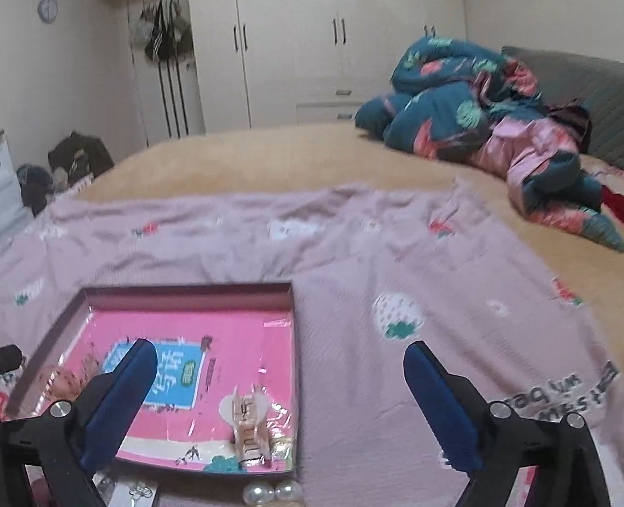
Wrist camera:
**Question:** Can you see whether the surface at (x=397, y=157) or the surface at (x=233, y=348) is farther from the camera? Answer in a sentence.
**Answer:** That's the surface at (x=397, y=157).

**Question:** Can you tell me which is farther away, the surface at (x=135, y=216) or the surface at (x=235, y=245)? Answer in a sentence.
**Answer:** The surface at (x=135, y=216) is the more distant one.

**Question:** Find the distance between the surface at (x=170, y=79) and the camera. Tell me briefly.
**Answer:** About 2582 mm.

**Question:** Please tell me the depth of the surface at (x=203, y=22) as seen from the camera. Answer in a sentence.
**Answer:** Its depth is about 1914 mm.

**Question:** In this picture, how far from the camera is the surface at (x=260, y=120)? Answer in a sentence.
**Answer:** I'd say 2424 mm.

